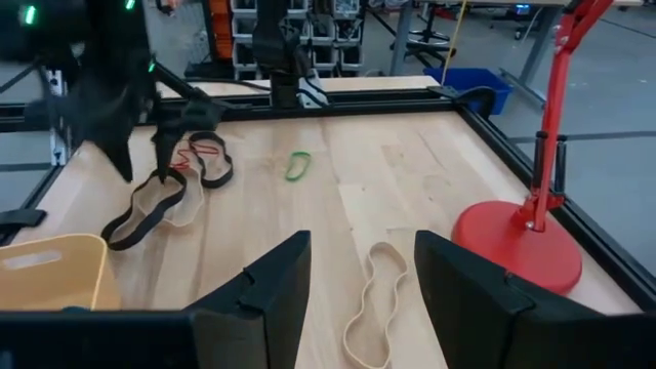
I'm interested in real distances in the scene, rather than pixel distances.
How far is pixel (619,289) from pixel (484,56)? Around 131.9 in.
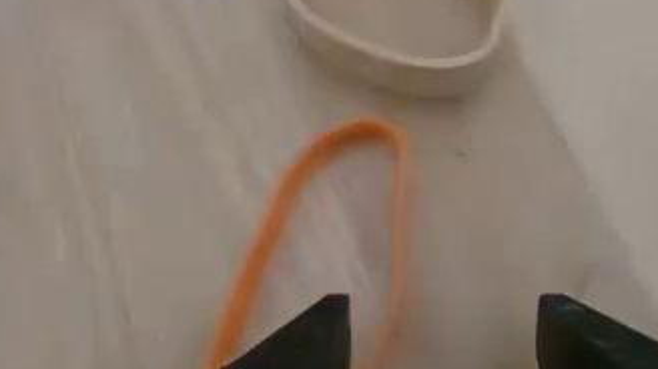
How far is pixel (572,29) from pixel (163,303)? Around 4.0 in.
